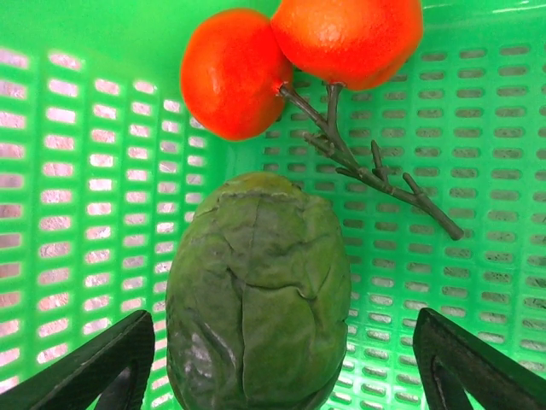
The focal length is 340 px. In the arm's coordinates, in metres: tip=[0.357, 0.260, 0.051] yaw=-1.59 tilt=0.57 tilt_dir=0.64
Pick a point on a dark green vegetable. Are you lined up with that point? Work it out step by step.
Dark green vegetable: at (256, 299)
Spot straight below the gripper: (283, 327)
Offset right in the image ≈ -0.001 m
Offset up in the image ≈ 0.012 m
Image right, in the arm's axes = (cos(yaw), sin(yaw)) = (cos(-1.59), sin(-1.59)) = (-0.019, -1.000)
Image up, in the arm's axes = (-sin(yaw), cos(yaw)) = (1.000, -0.019)
Move = offset right * image right + offset up * image up = -0.001 * (-0.019, -1.000) + 0.012 * (1.000, -0.019) = (0.012, 0.001) m
Target = tip + move = (0.357, 0.260) + (0.012, 0.001) = (0.369, 0.261) m
Length of the move = sqrt(0.012^2 + 0.001^2) = 0.012 m
Lined up (within 0.02 m)? 0.012 < 0.02, so yes
